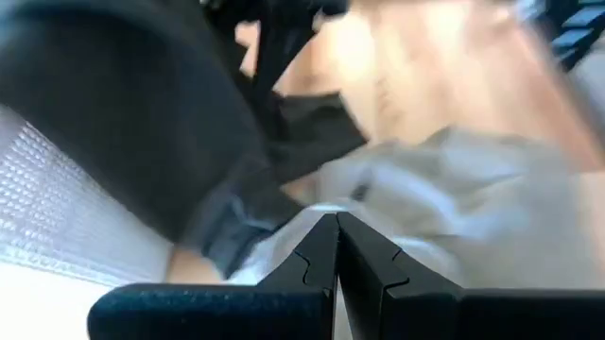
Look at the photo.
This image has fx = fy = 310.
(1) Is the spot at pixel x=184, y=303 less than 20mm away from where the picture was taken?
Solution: Nope.
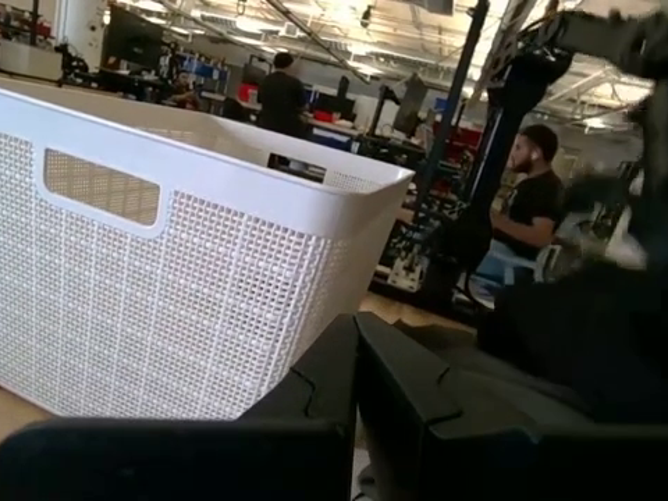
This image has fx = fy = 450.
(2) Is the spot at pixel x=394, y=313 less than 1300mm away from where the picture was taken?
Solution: Yep.
